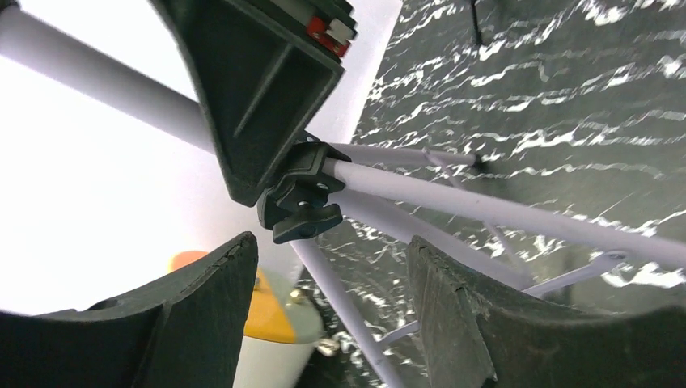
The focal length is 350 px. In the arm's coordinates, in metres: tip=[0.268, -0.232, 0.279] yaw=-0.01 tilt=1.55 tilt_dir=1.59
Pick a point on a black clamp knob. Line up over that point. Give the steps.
Black clamp knob: at (302, 214)
Where the gripper would land: (581, 346)
Gap right in the image ≈ -0.018 m
Gap up in the image ≈ 0.021 m
Image right, in the arm's axes = (cos(yaw), sin(yaw)) = (cos(-0.01), sin(-0.01)) = (1.000, -0.010)
Image up, in the arm's axes = (-sin(yaw), cos(yaw)) = (0.010, 1.000)
Move = gap right * image right + gap up * image up = -0.018 * (1.000, -0.010) + 0.021 * (0.010, 1.000) = (-0.018, 0.021) m
Target = tip + move = (0.268, -0.232) + (-0.018, 0.021) = (0.250, -0.211) m
Distance to move = sqrt((-0.018)^2 + 0.021^2) = 0.028 m
Already lined up (within 0.02 m)? 0.028 >= 0.02, so no
